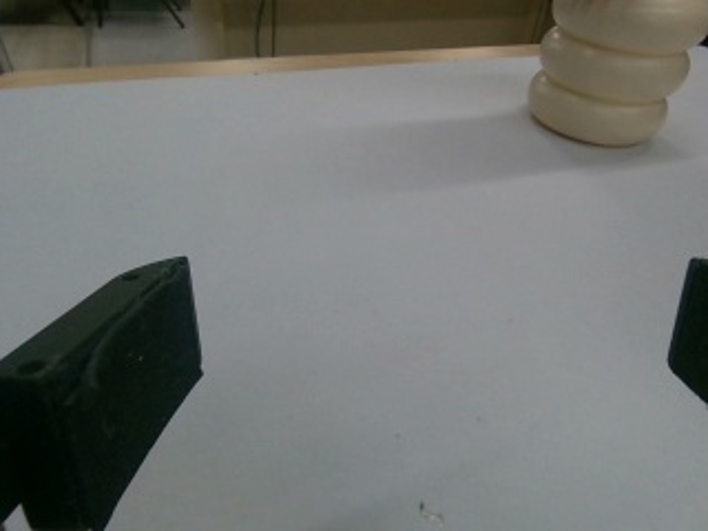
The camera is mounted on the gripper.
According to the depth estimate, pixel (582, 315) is 20.6 cm from the camera.
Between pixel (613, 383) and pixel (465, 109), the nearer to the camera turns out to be pixel (613, 383).
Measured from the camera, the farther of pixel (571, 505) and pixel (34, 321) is pixel (34, 321).
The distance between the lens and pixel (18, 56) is 235.9 cm.
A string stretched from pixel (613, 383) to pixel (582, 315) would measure 3.7 cm.
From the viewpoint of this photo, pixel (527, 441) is 15.7 cm away.
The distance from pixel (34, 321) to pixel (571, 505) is 19.7 cm.
